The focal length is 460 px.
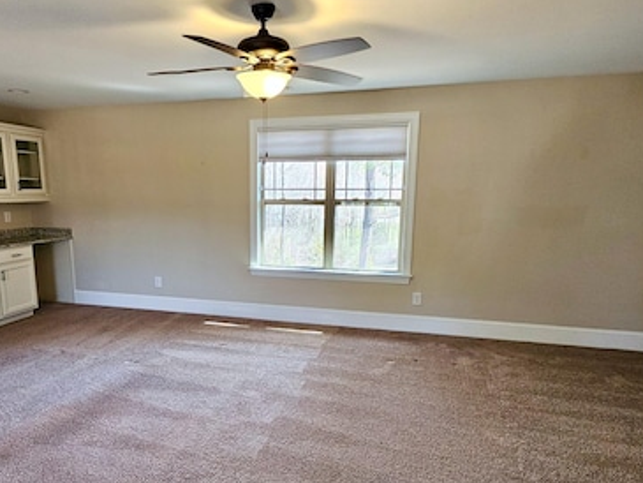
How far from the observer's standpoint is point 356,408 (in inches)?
120

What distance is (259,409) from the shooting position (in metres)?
2.96

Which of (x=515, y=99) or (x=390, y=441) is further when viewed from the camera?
(x=515, y=99)

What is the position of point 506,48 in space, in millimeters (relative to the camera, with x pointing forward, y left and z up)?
(3384, -1215, 1286)

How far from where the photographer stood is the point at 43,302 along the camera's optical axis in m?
5.51

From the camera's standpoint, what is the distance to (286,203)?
16.4 ft

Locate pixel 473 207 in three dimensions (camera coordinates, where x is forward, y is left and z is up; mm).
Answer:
(4563, -1385, 302)

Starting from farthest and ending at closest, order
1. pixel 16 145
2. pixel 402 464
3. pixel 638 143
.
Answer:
pixel 16 145
pixel 638 143
pixel 402 464

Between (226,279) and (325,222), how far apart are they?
4.22 feet

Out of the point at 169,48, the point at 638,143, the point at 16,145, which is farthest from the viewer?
the point at 16,145

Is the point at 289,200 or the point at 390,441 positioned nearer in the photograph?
the point at 390,441

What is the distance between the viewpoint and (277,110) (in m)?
4.86

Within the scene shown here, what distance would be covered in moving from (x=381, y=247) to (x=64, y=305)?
12.9 ft

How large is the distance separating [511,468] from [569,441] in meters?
0.53

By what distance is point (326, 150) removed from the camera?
4.84 meters

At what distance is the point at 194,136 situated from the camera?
5.04 m

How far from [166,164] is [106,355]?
2293 millimetres

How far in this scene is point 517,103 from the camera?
14.4 feet

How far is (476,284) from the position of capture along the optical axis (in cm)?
462

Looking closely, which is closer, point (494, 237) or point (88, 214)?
point (494, 237)

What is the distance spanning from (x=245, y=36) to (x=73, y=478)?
9.10 ft

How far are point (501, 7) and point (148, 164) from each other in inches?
153

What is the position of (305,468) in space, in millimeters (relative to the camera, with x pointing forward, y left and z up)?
(2356, 96, -1204)
